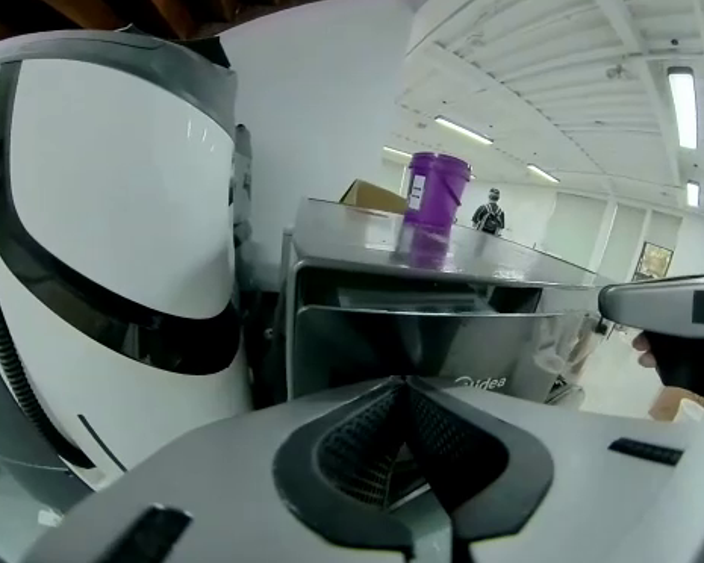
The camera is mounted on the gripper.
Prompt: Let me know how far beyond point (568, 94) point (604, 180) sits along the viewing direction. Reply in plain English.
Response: The distance from the camera to point (604, 180) minus the distance to point (568, 94) comes out to 1.236 metres.

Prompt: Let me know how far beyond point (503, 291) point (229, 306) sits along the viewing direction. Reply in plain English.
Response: The distance from the camera to point (229, 306) minus the distance to point (503, 291) comes out to 0.282 metres.

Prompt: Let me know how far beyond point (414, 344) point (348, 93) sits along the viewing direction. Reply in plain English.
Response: The distance from the camera to point (348, 93) minus the distance to point (414, 344) comes out to 1.068 metres.

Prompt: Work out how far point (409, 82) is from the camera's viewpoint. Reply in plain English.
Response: From the lens, point (409, 82) is about 2.402 metres away.

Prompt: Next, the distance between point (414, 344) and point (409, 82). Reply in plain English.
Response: The direct distance between point (414, 344) and point (409, 82) works out to 3.656 metres.

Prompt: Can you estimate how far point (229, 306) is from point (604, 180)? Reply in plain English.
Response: The estimated distance from point (229, 306) to point (604, 180) is 5.934 metres.

